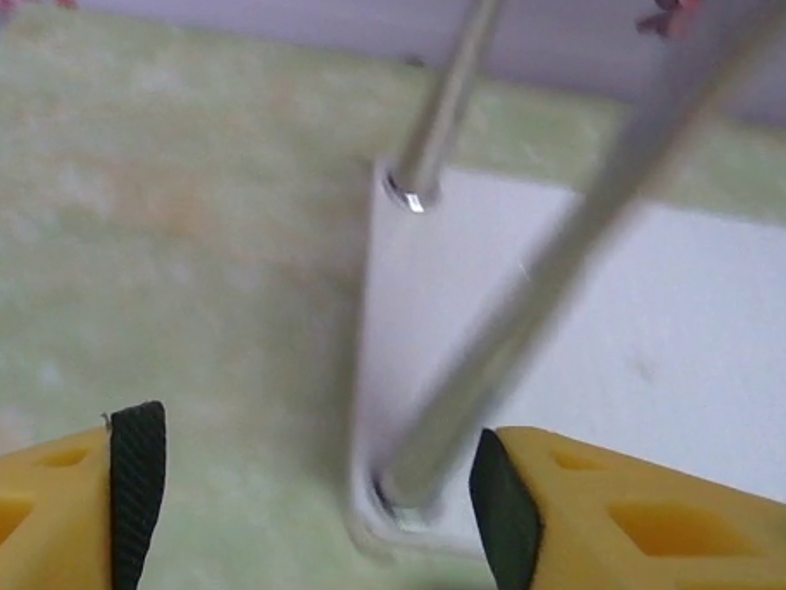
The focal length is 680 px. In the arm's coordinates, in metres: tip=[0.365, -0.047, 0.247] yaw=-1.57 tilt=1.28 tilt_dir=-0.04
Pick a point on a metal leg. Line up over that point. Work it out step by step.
Metal leg: at (702, 66)
Spot straight below the gripper: below the picture
Gap right in the picture ≈ 0.058 m
Gap up in the picture ≈ 0.050 m
Picture right, in the arm's axes = (cos(yaw), sin(yaw)) = (cos(-1.57), sin(-1.57)) = (0.001, -1.000)
Picture up, in the arm's axes = (-sin(yaw), cos(yaw)) = (1.000, 0.001)
Move = gap right × picture right + gap up × picture up = 0.058 × (0.001, -1.000) + 0.050 × (1.000, 0.001) = (0.050, -0.058) m
Goal = tip + move = (0.365, -0.047) + (0.050, -0.058) = (0.415, -0.105) m
Distance to move = √(0.050² + (-0.058)²) = 0.077 m
Lined up already (within 0.02 m)? 0.077 ≥ 0.02, so no
